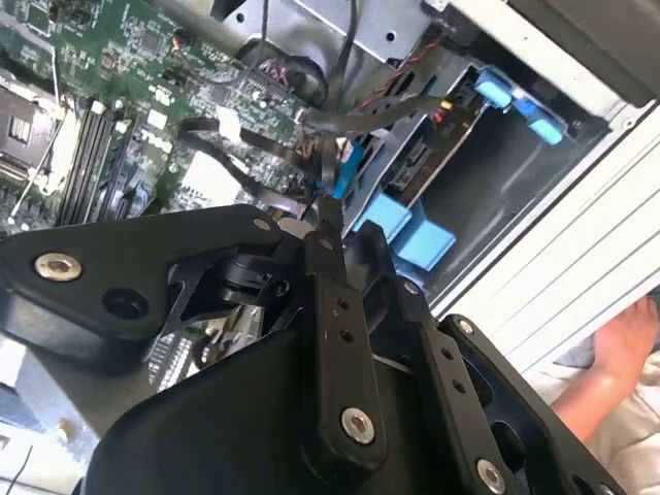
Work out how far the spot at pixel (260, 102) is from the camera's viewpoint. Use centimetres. 31.7
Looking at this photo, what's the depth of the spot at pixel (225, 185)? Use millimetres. 349
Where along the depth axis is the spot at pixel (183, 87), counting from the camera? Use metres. 0.313
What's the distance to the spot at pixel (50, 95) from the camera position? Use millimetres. 310
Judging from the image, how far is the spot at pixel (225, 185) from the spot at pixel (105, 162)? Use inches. 3.7
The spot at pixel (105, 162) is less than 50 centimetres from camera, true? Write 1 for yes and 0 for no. 1
